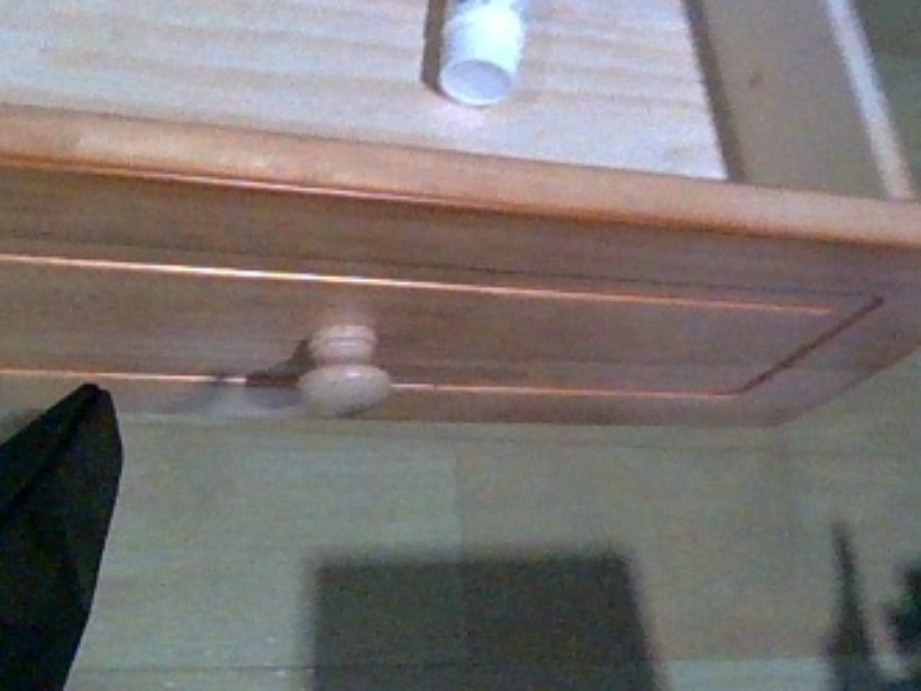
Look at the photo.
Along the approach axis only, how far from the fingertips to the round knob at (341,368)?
17.0 cm ahead.
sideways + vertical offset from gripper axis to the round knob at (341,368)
The alignment correction needed for the round knob at (341,368) in gripper coordinates is 4.1 cm to the left and 12.7 cm down.
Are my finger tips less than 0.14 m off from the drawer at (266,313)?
No.
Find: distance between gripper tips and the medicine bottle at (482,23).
The fingertips are 31.2 cm from the medicine bottle at (482,23).
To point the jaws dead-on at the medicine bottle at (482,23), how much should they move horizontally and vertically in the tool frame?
Aligning the claw with the medicine bottle at (482,23) in the tool frame takes 0.2 cm to the right and 7.5 cm down.
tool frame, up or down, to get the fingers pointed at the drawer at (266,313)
In the tool frame, pointing straight at the drawer at (266,313) requires the gripper to move down.
